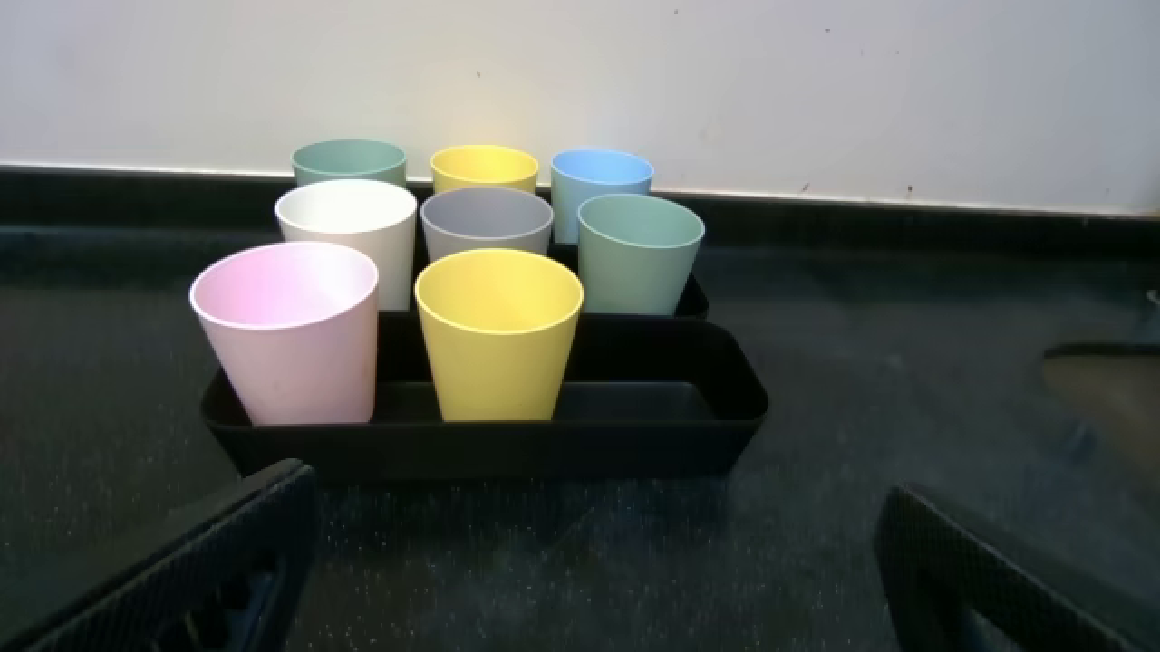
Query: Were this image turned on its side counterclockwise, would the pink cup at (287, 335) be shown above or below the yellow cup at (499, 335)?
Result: below
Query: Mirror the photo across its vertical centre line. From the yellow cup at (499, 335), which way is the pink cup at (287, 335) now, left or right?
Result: right
